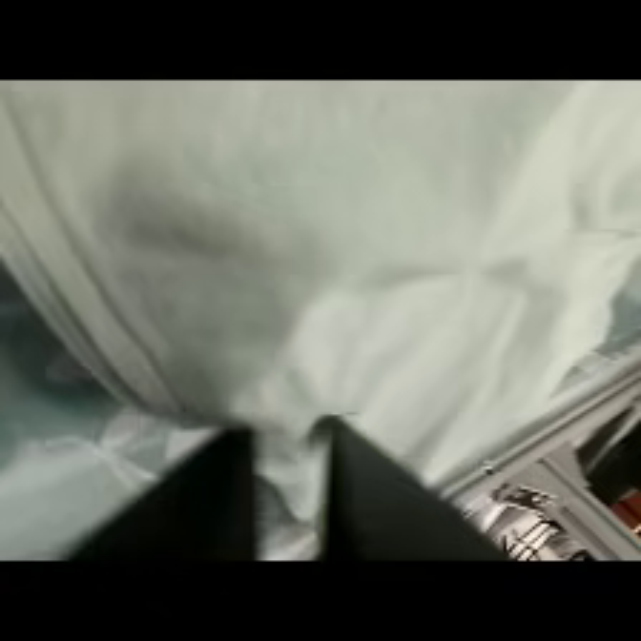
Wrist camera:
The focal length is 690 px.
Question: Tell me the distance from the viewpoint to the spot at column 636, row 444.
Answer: 23.8 inches

